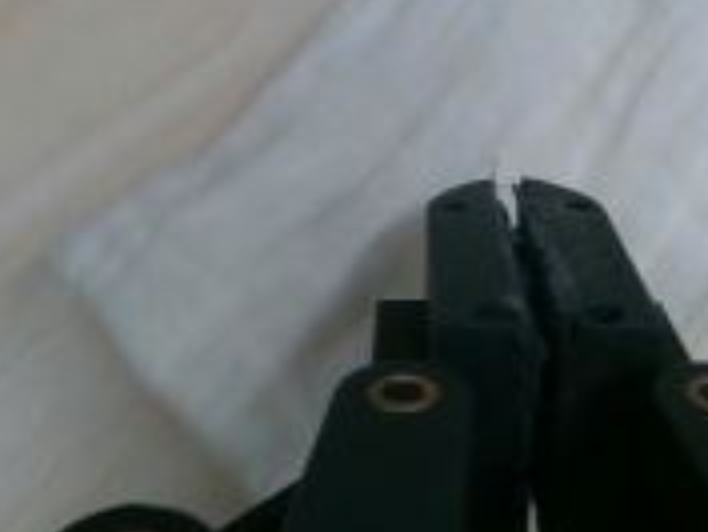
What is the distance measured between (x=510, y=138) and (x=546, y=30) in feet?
0.073

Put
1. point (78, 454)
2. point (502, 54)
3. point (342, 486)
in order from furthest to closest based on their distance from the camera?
point (502, 54) → point (78, 454) → point (342, 486)

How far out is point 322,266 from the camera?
12.6 centimetres

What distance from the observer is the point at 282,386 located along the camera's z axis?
0.121 metres

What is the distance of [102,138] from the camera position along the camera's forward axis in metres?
0.133

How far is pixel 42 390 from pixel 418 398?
0.214ft

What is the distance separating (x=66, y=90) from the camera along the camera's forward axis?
136mm

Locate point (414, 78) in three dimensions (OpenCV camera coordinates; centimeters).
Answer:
(1.0, -3.0, 13.8)

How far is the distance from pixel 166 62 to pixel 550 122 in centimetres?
6.1

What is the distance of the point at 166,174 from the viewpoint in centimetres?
13.1

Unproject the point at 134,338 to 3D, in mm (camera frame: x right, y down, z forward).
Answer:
(-30, 10, 123)

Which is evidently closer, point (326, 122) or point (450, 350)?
point (450, 350)

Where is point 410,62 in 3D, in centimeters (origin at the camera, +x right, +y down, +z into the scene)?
(0.9, -3.3, 13.9)

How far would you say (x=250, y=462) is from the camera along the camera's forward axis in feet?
0.384

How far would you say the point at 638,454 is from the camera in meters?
0.076

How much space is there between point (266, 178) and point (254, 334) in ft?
0.079

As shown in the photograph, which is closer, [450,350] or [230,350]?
[450,350]

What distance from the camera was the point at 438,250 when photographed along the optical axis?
3.53 inches

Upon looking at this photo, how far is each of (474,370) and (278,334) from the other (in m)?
0.049

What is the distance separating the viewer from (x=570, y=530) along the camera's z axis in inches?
3.17

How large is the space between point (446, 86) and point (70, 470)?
7.7 cm

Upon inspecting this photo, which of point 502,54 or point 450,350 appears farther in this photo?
point 502,54

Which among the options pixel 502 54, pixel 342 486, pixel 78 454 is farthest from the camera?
pixel 502 54
